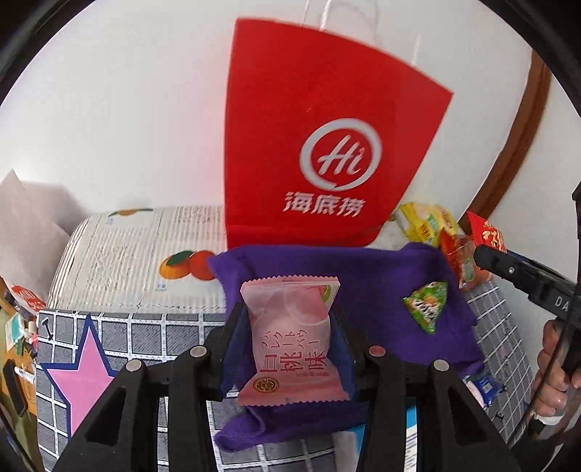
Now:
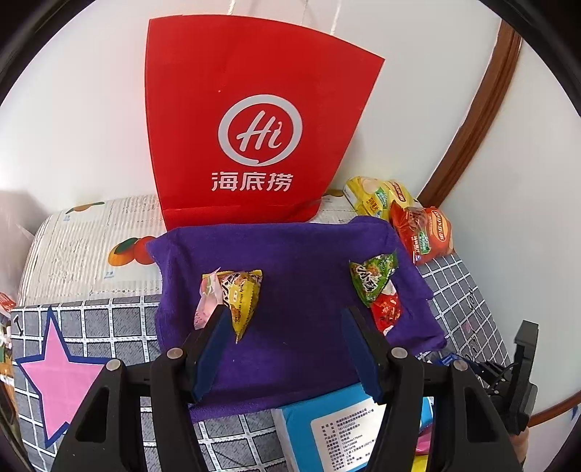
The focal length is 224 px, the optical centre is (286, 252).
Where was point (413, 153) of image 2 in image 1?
[458, 178]
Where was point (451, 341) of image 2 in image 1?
[487, 365]
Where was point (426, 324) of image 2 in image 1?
[469, 349]
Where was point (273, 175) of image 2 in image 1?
[346, 200]
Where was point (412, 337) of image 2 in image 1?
[458, 362]
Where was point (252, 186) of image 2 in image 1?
[324, 209]
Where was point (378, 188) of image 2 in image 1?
[430, 215]
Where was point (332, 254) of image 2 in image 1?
[390, 280]
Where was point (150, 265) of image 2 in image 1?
[210, 281]
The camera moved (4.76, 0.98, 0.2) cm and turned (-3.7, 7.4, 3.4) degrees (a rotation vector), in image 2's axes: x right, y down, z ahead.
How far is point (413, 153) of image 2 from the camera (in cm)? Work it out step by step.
In image 1: (458, 178)
Lens distortion: too large to triangulate
Depth ≈ 44.9 cm
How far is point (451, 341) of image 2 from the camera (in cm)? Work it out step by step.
In image 1: (487, 365)
Lens distortion: too large to triangulate
Depth ≈ 27.7 cm
